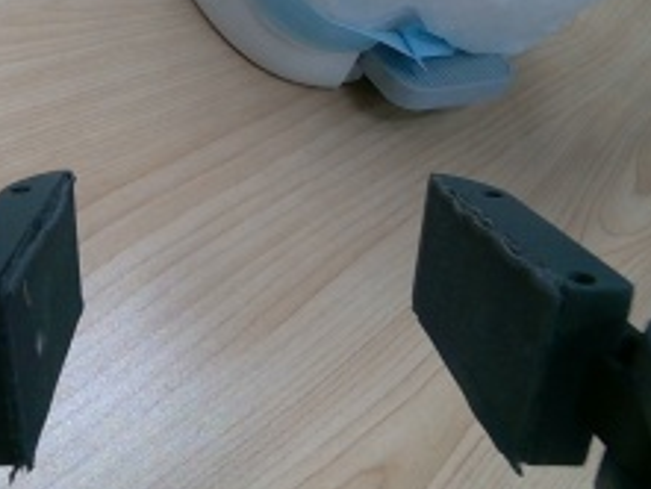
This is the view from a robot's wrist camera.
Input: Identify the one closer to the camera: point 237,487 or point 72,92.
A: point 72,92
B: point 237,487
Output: B: point 237,487
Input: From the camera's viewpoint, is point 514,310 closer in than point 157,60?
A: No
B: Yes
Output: B: Yes
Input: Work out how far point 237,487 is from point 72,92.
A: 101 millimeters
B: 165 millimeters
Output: B: 165 millimeters
